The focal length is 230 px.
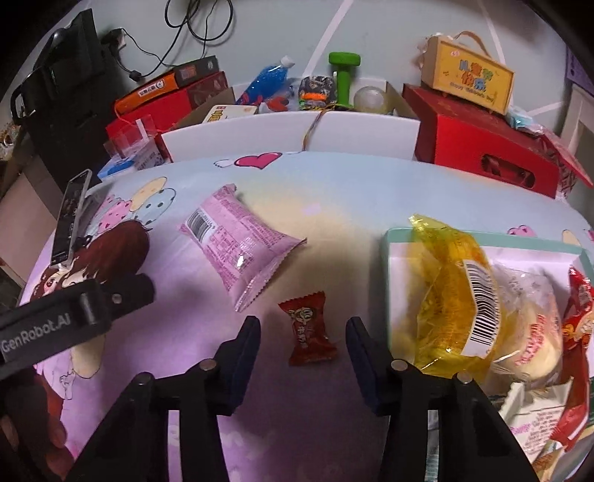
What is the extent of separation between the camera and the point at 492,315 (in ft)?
0.26

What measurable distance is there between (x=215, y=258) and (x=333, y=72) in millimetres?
549

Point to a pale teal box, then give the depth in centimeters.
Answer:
(393, 237), 14.5 centimeters

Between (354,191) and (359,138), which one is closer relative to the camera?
(354,191)

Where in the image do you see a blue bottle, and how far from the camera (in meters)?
[268, 81], 0.392 meters

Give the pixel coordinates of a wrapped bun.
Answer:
(535,326)

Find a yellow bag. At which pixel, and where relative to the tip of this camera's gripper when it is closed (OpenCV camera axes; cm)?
(445, 292), offset (7.5, -2.0, -2.8)

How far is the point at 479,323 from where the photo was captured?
7.7cm

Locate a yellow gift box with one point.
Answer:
(472,81)

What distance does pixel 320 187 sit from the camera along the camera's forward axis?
214 mm

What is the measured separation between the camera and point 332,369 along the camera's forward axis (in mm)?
124

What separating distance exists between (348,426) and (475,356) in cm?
7.8

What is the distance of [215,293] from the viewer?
6.27 inches

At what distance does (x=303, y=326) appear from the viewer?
0.421 ft

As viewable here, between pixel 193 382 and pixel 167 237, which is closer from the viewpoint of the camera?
pixel 193 382

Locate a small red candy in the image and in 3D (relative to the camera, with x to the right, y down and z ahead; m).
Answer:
(307, 329), at (0.004, 0.039, 0.127)

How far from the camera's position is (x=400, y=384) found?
65 millimetres

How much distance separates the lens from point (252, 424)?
0.352ft

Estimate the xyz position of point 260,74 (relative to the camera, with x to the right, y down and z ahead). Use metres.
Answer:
(-0.091, -0.425, 0.383)

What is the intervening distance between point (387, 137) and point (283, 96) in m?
0.29

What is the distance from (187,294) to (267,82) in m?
0.49

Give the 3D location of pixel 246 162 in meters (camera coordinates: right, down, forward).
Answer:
(-0.066, -0.121, 0.254)
